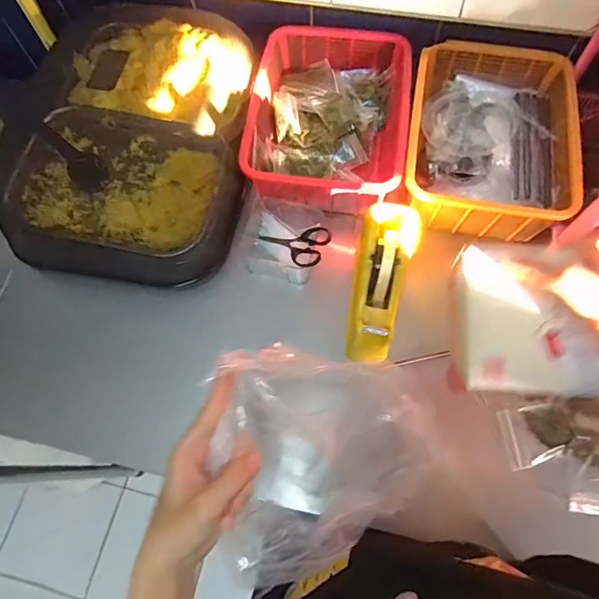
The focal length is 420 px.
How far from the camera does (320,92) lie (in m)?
0.677

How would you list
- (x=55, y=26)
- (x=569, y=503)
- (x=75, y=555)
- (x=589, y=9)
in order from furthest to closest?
1. (x=75, y=555)
2. (x=55, y=26)
3. (x=589, y=9)
4. (x=569, y=503)

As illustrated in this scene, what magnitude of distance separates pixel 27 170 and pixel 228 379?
502 mm

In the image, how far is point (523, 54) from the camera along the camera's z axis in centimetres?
64.1

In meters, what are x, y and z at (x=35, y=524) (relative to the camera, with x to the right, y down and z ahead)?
(-0.795, 0.680, 1.260)

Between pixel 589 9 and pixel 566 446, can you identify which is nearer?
pixel 566 446

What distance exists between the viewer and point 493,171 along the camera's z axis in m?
0.593

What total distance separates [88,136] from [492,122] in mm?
616

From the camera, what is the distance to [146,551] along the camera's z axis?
30.0cm

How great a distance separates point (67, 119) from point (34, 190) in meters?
0.119

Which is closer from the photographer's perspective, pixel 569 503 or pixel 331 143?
pixel 569 503

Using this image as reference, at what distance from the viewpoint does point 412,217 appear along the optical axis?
54.0cm

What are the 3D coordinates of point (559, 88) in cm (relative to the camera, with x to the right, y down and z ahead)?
(39.1, -31.7, 62.8)

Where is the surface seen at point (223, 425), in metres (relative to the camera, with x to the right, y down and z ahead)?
(-0.062, 0.103, 0.339)

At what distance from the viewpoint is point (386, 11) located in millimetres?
636

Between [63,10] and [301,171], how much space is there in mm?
476

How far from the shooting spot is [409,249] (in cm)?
54.0

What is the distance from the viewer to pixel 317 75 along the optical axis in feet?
2.332

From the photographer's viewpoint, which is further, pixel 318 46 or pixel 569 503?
pixel 318 46

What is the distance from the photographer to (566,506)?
0.495 m

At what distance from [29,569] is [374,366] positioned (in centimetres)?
138.0

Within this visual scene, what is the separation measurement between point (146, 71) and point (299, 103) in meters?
0.241

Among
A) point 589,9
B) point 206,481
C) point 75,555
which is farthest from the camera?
point 75,555
